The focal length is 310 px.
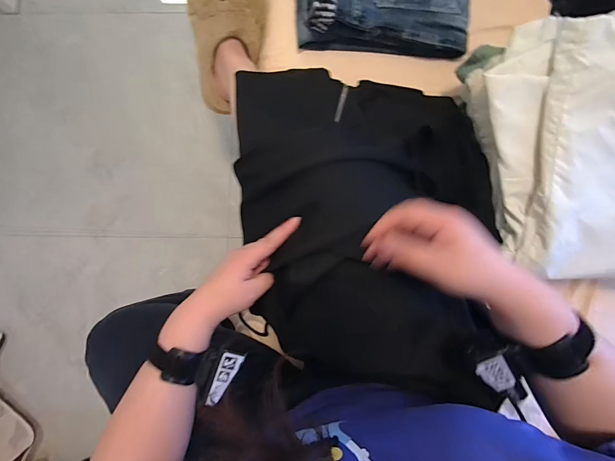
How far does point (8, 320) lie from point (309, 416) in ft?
3.822

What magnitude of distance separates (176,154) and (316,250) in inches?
35.78

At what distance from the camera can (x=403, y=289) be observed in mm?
372

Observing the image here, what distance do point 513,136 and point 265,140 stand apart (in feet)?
1.103

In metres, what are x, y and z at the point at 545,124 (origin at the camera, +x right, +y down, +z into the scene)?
(0.308, -0.138, 0.406)

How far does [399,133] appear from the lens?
0.465m

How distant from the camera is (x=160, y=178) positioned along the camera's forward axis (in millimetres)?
1093

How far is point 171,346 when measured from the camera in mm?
346

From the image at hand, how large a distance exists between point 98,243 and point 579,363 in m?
1.213

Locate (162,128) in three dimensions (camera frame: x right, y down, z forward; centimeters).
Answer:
(-50.3, -35.4, 109.0)

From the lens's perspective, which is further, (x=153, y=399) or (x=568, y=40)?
(x=568, y=40)

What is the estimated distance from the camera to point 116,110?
43.62 inches

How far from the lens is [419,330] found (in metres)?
0.359

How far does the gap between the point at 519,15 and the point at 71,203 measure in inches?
54.10

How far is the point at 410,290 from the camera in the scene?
0.368 m

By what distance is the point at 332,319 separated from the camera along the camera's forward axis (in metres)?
0.397

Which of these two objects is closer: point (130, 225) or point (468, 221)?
point (468, 221)

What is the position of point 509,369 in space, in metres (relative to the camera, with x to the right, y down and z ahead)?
(0.185, 0.127, 0.287)

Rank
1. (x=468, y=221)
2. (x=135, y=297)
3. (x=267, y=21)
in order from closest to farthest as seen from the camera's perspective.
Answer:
(x=468, y=221) → (x=267, y=21) → (x=135, y=297)

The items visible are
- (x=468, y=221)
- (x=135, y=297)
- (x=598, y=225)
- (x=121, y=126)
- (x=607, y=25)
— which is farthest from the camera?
(x=121, y=126)

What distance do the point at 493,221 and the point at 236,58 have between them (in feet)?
1.843

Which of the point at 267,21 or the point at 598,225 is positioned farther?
the point at 267,21

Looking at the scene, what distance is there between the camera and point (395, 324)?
1.224ft
